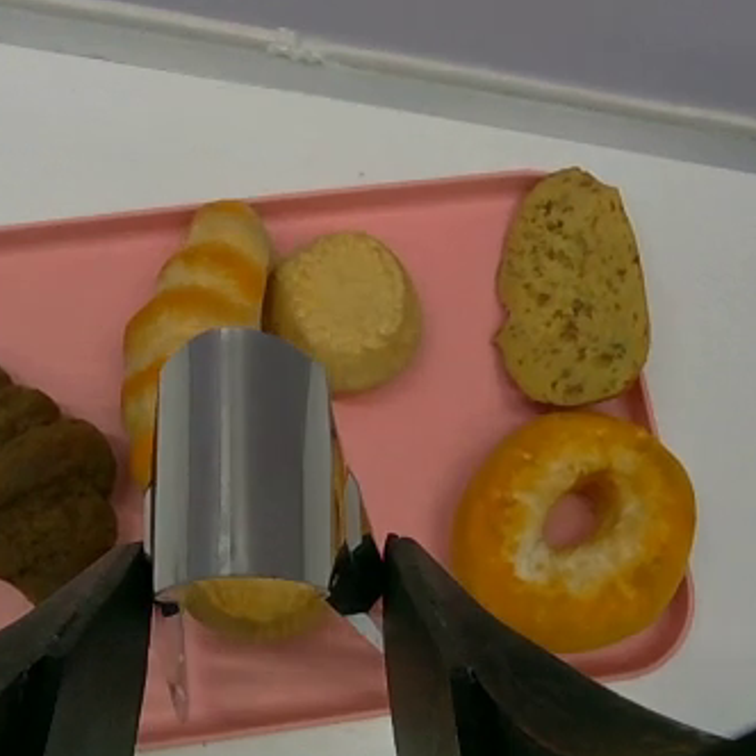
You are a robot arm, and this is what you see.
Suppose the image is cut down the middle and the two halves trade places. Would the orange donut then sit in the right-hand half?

no

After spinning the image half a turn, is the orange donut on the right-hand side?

no

